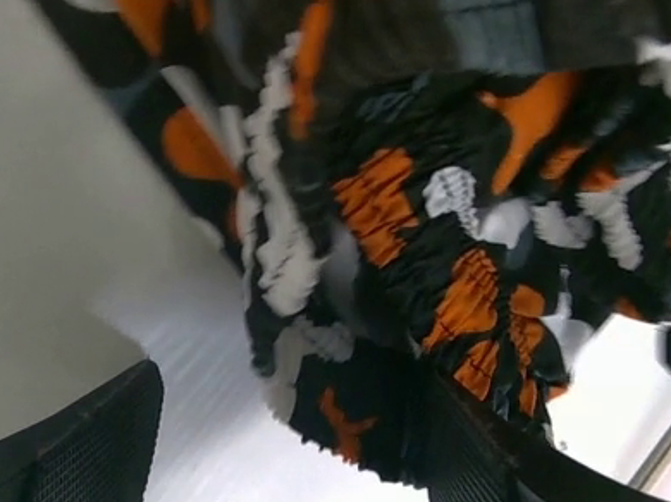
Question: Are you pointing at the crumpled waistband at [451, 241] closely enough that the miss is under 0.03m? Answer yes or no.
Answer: no

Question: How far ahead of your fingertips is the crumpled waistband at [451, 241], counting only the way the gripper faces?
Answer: 0.017m

